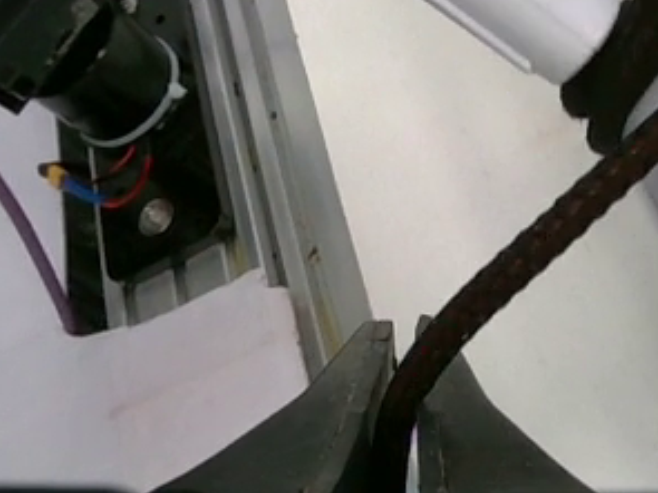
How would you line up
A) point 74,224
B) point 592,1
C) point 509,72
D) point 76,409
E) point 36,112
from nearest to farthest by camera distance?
point 592,1 < point 509,72 < point 76,409 < point 74,224 < point 36,112

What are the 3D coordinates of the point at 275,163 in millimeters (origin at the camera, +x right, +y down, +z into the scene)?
(-25, -41, 439)

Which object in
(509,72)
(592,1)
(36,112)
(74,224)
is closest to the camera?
(592,1)

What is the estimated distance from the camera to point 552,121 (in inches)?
14.28

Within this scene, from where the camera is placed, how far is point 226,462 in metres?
0.089

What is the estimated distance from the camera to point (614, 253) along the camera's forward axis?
12.88 inches

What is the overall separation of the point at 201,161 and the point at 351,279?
0.367 feet

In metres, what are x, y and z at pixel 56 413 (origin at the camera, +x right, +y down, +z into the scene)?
(-0.130, 0.081, 0.440)

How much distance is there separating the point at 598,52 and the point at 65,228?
0.408 metres

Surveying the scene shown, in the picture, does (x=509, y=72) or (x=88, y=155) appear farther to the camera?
(x=88, y=155)

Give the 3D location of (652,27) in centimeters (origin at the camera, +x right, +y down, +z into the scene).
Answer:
(4.0, -2.7, 10.5)

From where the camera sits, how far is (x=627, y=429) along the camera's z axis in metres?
0.300

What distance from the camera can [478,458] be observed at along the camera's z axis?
87 millimetres

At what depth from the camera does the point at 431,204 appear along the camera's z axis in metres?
0.378

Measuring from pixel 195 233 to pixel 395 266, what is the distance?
0.358 ft

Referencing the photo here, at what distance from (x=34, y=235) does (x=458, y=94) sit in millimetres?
211

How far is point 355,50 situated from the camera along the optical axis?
1.424ft

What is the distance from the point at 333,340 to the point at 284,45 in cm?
16.8

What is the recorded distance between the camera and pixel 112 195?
0.458 m

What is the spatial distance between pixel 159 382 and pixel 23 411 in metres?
0.083

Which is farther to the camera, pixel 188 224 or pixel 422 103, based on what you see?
pixel 188 224

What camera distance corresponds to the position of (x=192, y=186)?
0.442m

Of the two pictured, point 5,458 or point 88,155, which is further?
point 88,155
